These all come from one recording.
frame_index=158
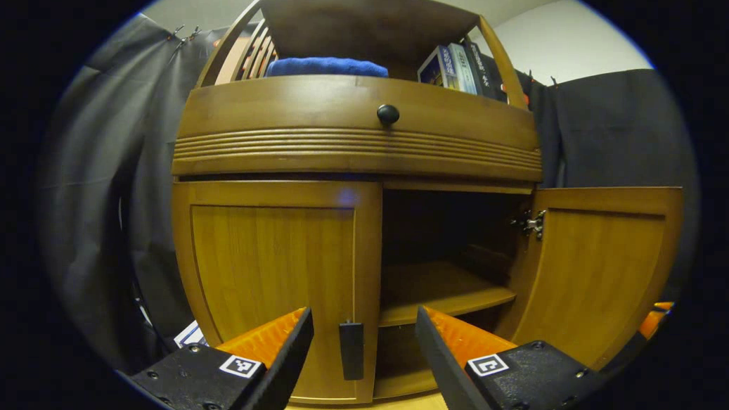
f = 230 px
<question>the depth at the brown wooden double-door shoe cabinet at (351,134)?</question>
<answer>0.234 m</answer>
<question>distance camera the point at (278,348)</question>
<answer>0.087 m</answer>
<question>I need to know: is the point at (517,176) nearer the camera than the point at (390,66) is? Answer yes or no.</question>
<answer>yes</answer>
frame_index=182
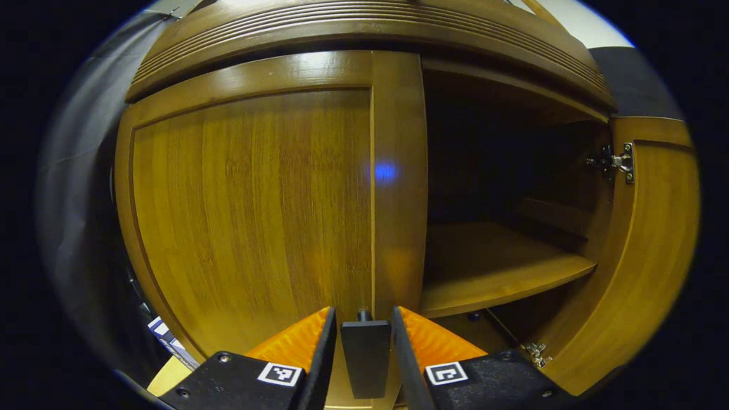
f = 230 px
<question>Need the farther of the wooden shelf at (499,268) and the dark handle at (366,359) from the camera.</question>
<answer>the wooden shelf</answer>
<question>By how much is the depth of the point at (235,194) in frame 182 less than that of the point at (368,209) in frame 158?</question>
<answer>0.124 m</answer>
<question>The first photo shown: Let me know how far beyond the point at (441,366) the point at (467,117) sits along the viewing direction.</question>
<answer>0.170 m</answer>
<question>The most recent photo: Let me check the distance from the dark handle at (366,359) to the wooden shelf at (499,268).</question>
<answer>0.182 m</answer>
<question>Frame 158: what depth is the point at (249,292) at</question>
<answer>0.231 m</answer>
